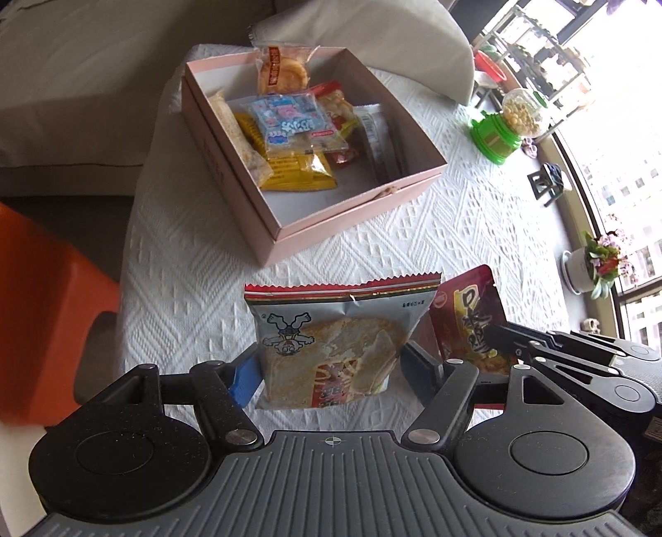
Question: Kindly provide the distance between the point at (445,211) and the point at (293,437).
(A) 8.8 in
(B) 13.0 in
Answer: (B)

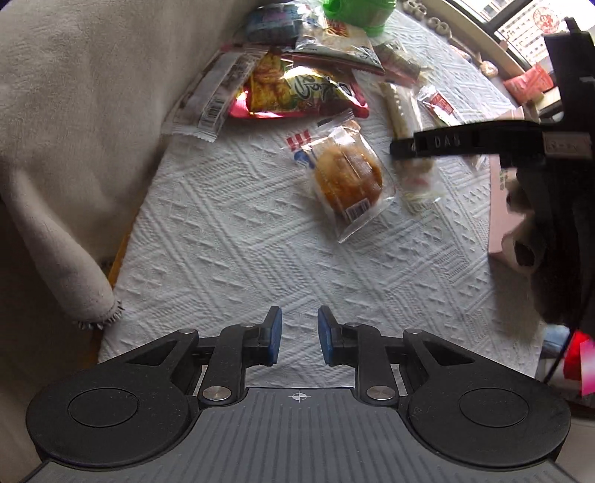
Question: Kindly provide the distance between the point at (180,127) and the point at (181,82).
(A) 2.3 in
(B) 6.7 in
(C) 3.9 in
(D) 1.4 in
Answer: (D)

